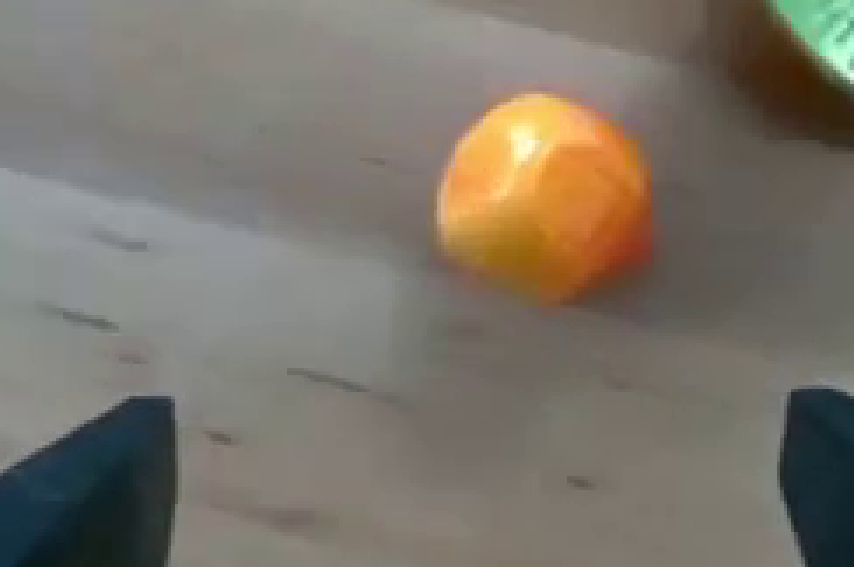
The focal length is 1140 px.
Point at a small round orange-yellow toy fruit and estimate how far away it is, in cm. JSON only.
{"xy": [547, 183], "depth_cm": 15.8}
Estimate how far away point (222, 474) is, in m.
0.18
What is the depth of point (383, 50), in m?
0.19
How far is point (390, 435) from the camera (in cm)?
18.1
